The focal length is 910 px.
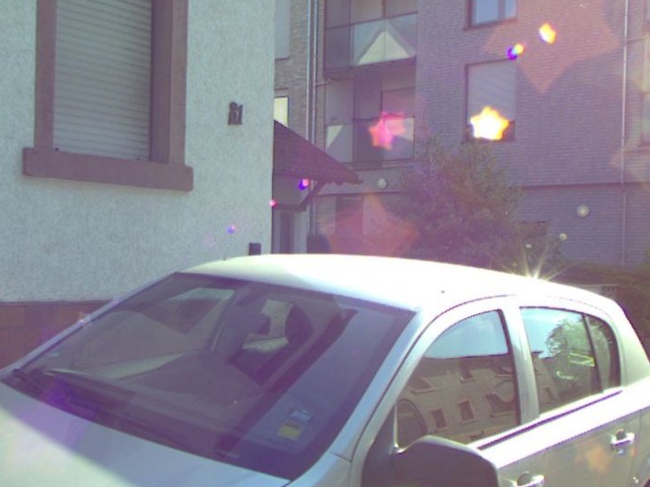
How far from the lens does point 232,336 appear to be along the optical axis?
412 cm

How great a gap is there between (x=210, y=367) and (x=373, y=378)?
911mm

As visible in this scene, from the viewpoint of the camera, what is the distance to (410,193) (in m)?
16.7

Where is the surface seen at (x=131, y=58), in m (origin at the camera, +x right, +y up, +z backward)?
(-1.35, 1.24, -6.25)

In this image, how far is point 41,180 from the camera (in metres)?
5.44

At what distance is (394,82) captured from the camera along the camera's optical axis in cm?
2851

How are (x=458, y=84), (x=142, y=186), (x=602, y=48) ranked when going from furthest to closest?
1. (x=458, y=84)
2. (x=602, y=48)
3. (x=142, y=186)

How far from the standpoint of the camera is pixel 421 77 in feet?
84.5

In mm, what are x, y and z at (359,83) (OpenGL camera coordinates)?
(927, 4745, -29033)

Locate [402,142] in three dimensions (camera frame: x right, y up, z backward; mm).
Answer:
(1989, 2662, -26134)

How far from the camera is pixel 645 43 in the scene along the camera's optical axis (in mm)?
22646

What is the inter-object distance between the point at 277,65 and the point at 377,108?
21.8m

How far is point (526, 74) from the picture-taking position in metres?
24.1

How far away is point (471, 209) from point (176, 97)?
10.2 meters

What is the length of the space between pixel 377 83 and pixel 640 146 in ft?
28.6

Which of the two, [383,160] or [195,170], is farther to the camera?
[383,160]

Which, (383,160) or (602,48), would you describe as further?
(383,160)

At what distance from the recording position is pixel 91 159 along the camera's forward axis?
5.66 meters

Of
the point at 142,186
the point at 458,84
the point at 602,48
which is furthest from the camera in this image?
the point at 458,84

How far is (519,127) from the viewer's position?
24.2 metres

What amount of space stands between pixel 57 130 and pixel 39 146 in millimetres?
370

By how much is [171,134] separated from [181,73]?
1.42 feet
